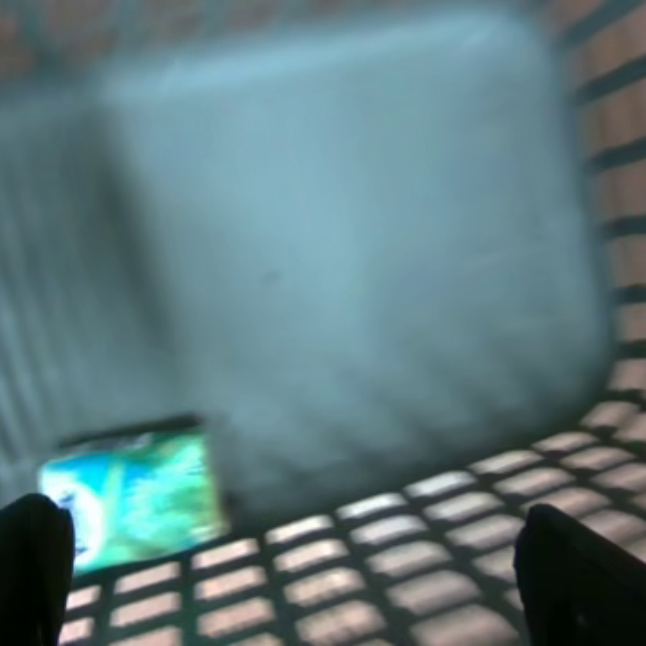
Operator: What's the distance from the claw tips to the teal packet at pixel (131, 481)?
Robot: 188 millimetres from the fingertips.
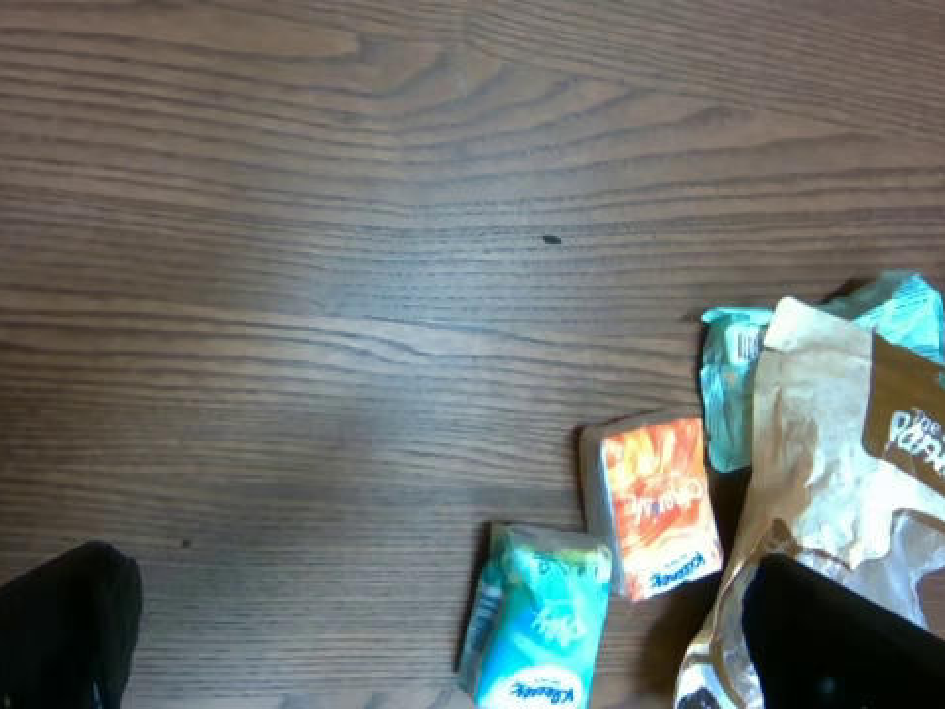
Operator: What's the distance from the claw tips to the big brown snack bag at pixel (910, 475)?
Robot: 252 millimetres from the fingertips.
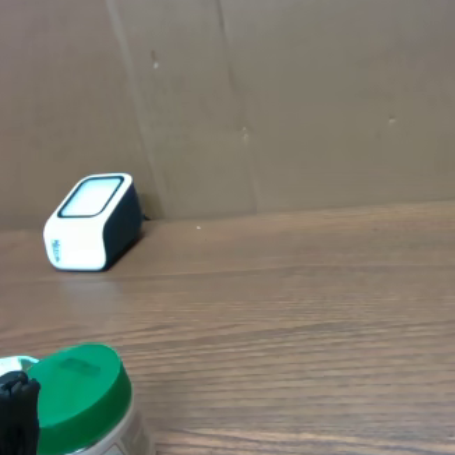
Operator: What's the distance from the claw tips to the jar at pixel (94, 444)?
Robot: 196 millimetres from the fingertips.
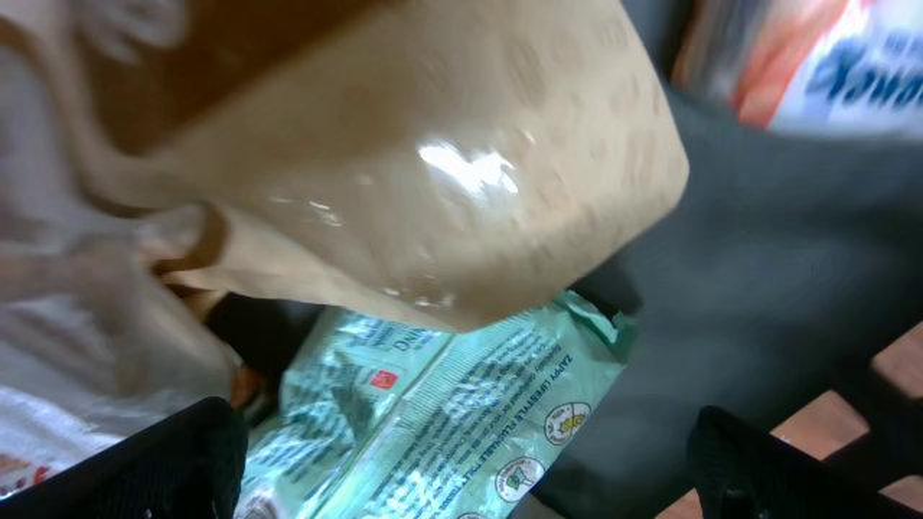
Operator: What's the distance from the claw tips to the teal packet at pixel (372, 389)?
Robot: 31 millimetres from the fingertips.
